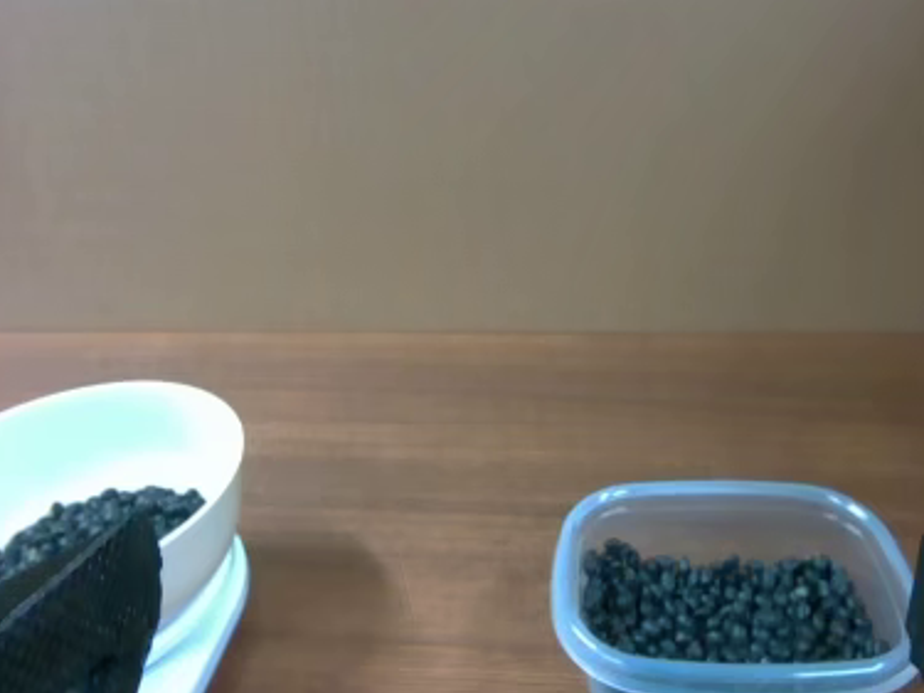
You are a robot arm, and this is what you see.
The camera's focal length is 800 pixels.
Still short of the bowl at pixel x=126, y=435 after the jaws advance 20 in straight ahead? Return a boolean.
False

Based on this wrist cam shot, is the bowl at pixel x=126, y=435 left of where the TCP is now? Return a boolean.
True

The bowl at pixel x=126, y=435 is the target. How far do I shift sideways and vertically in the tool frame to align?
9.7 in left and 8.1 in down

